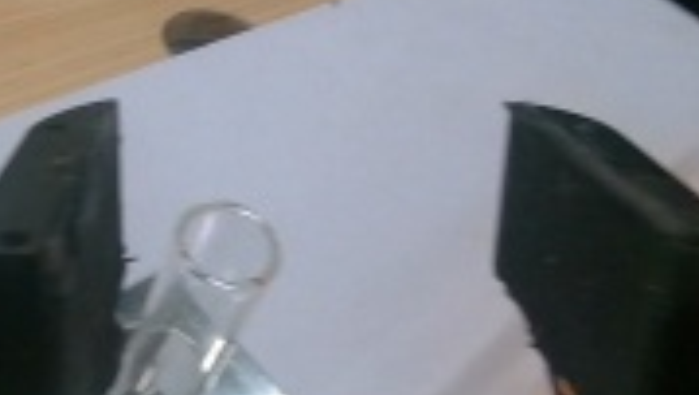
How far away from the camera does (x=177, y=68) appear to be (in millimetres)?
318

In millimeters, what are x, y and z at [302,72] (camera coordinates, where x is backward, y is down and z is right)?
(-342, -51, -20)

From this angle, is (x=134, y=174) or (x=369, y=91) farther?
(x=369, y=91)

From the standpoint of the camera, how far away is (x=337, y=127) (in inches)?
12.74

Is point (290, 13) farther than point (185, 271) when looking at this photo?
Yes

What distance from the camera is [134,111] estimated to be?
29.4cm

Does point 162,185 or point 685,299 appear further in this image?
point 162,185

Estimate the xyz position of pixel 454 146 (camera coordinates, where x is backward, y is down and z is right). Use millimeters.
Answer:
(-339, -20, 40)

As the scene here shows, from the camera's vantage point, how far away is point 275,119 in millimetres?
315

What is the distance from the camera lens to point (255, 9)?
0.40 m

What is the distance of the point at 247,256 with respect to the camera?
0.386 ft

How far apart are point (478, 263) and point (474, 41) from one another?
139mm

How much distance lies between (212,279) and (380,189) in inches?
7.70

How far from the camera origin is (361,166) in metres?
0.31

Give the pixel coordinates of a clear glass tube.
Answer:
(208, 283)

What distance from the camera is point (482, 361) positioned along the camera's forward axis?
268mm

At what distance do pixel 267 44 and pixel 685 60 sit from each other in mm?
223

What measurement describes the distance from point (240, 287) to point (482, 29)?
12.50 inches
